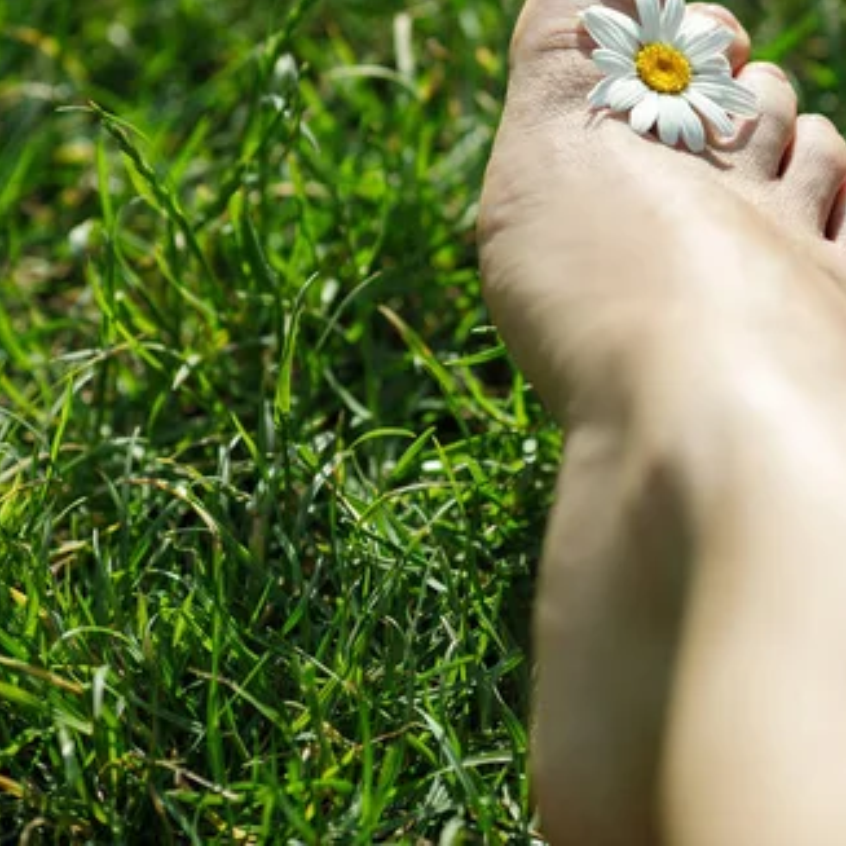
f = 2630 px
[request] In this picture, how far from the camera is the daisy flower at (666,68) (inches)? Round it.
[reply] 23
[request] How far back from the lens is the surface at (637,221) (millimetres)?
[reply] 536
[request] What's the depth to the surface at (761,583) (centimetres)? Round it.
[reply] 46
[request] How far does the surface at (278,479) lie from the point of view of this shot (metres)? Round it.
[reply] 0.55
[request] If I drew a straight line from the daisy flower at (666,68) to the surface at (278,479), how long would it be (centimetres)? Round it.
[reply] 12
